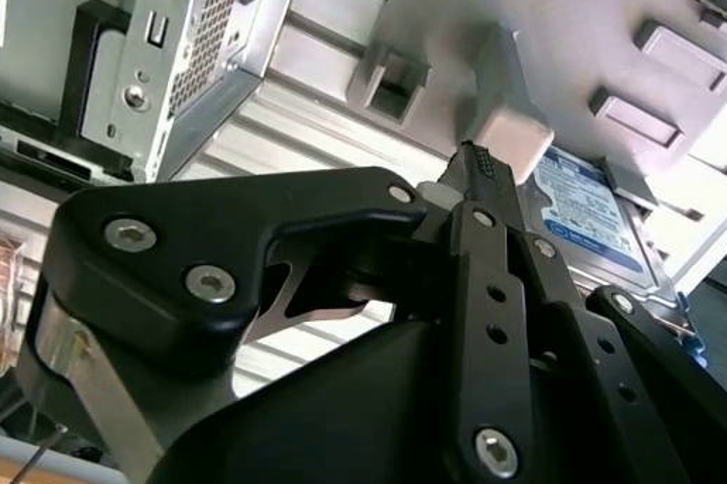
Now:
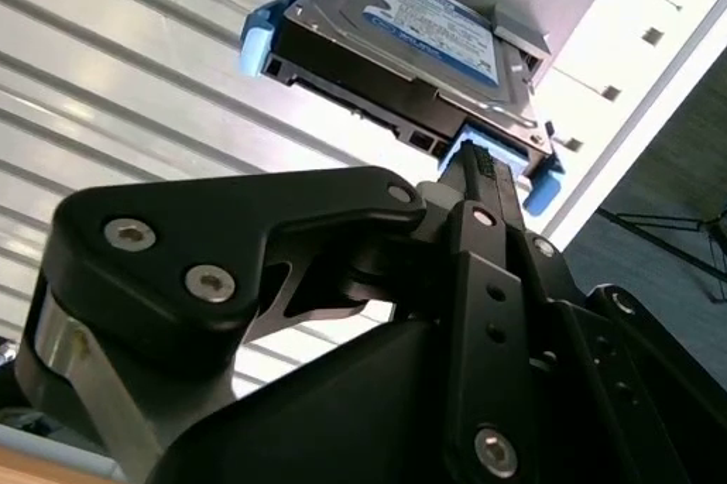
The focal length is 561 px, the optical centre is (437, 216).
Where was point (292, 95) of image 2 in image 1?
hidden
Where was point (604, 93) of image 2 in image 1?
[689, 215]
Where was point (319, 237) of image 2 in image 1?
on the gripper
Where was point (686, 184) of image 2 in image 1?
hidden
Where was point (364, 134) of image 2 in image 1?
hidden
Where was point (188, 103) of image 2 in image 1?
hidden
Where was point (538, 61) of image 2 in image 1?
[648, 211]
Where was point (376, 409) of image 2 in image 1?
on the gripper
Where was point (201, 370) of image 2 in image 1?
on the gripper
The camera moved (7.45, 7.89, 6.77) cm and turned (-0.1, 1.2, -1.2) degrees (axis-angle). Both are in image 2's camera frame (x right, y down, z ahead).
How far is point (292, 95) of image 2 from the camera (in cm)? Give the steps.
Same point in image 1: hidden, so can't triangulate
Depth by eye ≈ 35.0 cm
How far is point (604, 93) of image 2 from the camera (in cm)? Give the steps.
Same point in image 1: (689, 215)
Lens distortion: small
With the camera's turn undone = (689, 215) rotated by (0.1, -1.2, 1.2) degrees = (675, 219)
Disparity in y = 219 - 93 = 126 px
Pixels from centre = 219 - 216 = 3 px
Depth = (focal length · move down - pixels from centre · move ahead) / disparity = (561 · 7.89 - 3 · 6.77) / 126 = (4426.29 - 20.31) / 126 = 4405.98 / 126 = 35.0 cm
